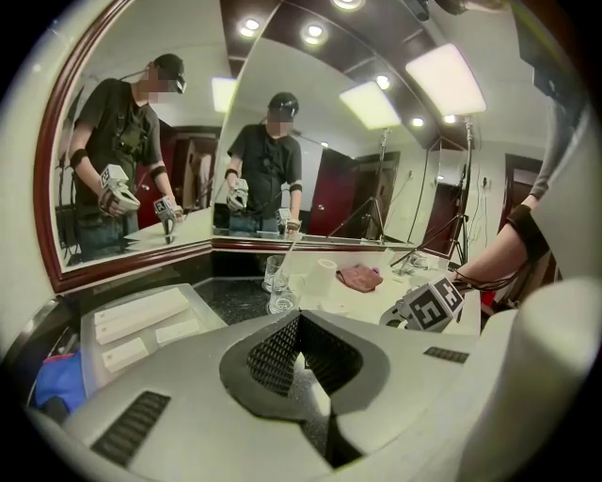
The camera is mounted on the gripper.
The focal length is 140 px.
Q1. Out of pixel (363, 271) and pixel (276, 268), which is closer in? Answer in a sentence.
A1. Measured from the camera, the closer of pixel (363, 271) and pixel (276, 268) is pixel (276, 268).

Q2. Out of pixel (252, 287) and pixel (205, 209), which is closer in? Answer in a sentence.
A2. Measured from the camera, the closer of pixel (252, 287) and pixel (205, 209) is pixel (205, 209).

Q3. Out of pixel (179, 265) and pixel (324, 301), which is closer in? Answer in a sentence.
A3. Measured from the camera, the closer of pixel (179, 265) and pixel (324, 301) is pixel (179, 265).

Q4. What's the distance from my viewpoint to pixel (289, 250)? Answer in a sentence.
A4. The z-distance from the camera to pixel (289, 250) is 47.2 centimetres.

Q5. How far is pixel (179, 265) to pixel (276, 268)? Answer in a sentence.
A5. The distance of pixel (179, 265) from pixel (276, 268) is about 25.4 centimetres.

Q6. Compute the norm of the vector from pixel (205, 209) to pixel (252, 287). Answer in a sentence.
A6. In the real scene, pixel (205, 209) and pixel (252, 287) are separated by 26.2 centimetres, point to point.

